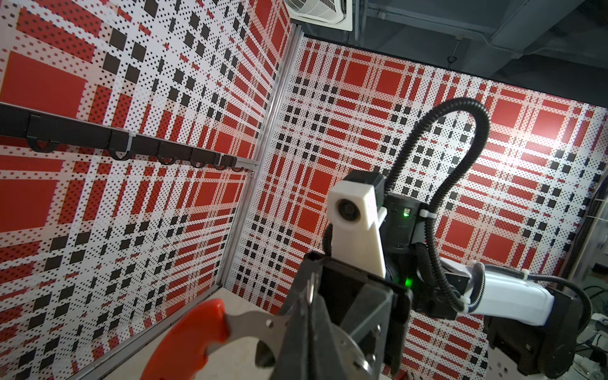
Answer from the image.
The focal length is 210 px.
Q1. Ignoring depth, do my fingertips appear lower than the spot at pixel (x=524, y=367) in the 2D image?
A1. no

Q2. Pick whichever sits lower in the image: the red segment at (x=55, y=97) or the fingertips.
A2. the fingertips

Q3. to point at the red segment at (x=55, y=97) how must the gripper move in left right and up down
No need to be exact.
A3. 320 millimetres to the left, 62 millimetres up

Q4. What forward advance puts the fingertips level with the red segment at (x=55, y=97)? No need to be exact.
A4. 236 millimetres

